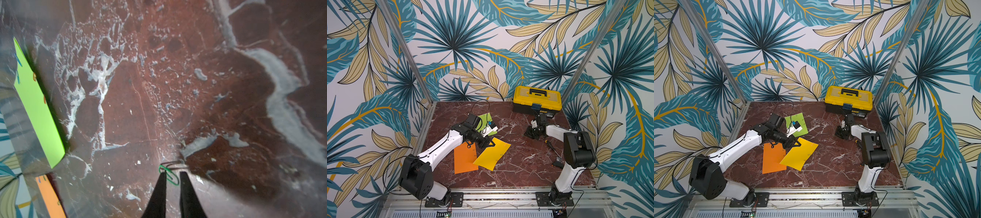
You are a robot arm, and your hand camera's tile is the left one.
The camera's distance to the lime green sheet at (38, 109) comes out to 0.25 m.
To bring the tool in line with the lime green sheet at (38, 109), nudge it left.
